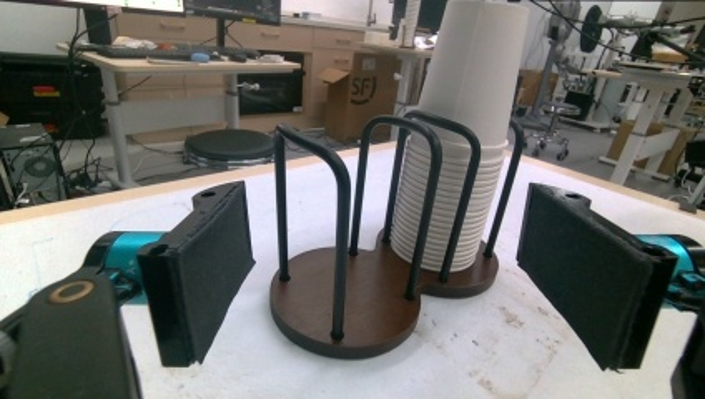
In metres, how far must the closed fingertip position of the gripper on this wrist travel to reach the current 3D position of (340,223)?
0.067

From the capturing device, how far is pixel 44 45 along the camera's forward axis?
6.736 feet

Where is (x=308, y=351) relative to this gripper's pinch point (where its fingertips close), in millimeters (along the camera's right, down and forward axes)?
(-37, 86, 107)

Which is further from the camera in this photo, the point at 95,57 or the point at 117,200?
the point at 95,57

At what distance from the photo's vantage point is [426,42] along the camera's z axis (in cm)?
249.4

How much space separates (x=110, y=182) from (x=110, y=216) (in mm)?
1653

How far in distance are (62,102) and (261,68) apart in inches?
59.32

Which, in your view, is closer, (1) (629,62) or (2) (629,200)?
(2) (629,200)

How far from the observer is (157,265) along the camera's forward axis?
0.065m

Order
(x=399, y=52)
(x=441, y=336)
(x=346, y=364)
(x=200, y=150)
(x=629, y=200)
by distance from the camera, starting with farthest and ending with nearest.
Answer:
(x=399, y=52), (x=200, y=150), (x=629, y=200), (x=441, y=336), (x=346, y=364)

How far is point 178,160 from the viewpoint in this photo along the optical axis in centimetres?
209.5

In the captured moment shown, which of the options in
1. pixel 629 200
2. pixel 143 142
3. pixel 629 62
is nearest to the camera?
pixel 629 200

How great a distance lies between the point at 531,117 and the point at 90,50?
12.936 feet

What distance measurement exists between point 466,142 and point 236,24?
2.551 metres

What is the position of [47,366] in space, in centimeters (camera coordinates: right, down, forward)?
(-3.8, 2.1, 4.4)

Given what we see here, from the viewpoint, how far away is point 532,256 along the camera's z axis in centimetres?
10.5

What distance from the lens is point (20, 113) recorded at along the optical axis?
2123 mm

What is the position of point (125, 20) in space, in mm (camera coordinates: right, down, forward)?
(-1279, -1006, 2013)

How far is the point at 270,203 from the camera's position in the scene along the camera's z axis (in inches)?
15.48

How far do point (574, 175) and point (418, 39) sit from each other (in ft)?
7.140

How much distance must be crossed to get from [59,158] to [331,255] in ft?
5.010

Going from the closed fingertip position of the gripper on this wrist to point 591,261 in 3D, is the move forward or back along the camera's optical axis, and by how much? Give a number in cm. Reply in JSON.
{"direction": "back", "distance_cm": 3.4}

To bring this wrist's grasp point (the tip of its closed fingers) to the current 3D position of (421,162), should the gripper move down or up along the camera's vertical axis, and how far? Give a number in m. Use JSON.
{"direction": "up", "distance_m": 0.035}

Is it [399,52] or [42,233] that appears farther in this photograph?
[399,52]

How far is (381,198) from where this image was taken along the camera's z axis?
435mm

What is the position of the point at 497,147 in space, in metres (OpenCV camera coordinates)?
(0.104, -0.038, 0.259)

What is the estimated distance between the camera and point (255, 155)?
1174mm
